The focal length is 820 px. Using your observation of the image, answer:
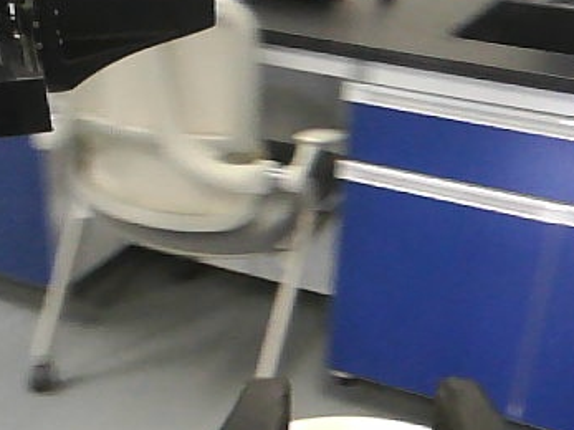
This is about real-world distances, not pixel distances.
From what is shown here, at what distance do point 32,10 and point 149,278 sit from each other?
75.10 inches

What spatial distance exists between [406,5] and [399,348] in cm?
69.5

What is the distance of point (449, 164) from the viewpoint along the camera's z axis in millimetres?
1392

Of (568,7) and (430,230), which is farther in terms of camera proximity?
(568,7)

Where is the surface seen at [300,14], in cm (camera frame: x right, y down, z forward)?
(2.5, -37.8, 155.5)

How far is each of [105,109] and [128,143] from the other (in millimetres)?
66

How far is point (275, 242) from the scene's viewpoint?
5.006 ft

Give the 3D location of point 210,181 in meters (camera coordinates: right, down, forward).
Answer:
(-0.126, -0.056, 1.374)

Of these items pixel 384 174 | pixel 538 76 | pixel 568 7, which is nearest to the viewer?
pixel 538 76

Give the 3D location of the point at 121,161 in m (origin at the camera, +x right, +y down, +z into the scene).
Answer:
(-0.287, -0.093, 1.461)

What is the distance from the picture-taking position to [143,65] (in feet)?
4.31

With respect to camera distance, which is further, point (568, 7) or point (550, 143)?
point (568, 7)

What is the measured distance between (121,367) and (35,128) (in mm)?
1581

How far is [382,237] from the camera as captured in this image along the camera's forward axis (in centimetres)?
150.5

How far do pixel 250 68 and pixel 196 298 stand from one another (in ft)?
3.02

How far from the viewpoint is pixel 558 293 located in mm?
1393

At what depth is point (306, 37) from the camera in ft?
4.66

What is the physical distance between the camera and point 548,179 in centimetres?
132.4

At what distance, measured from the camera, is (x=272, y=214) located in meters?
1.50

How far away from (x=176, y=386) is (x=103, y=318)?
349mm

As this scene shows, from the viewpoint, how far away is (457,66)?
1.32 metres

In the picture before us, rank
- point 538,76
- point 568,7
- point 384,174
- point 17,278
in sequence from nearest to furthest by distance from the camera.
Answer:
point 538,76 < point 384,174 < point 568,7 < point 17,278

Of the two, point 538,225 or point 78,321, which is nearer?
point 538,225
